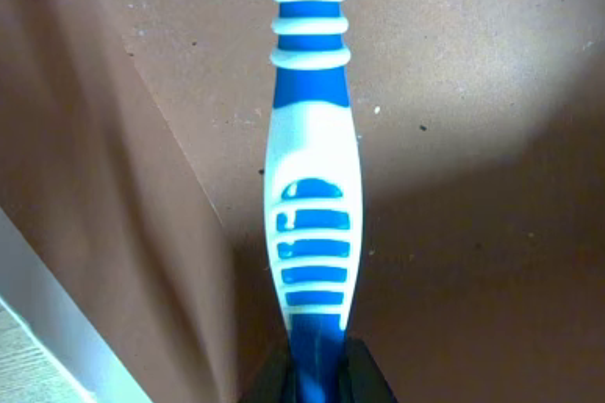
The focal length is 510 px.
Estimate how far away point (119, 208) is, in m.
0.130
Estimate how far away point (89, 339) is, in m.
0.105
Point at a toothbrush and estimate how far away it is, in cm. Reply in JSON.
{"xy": [313, 214], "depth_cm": 7.8}
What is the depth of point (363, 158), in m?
0.175
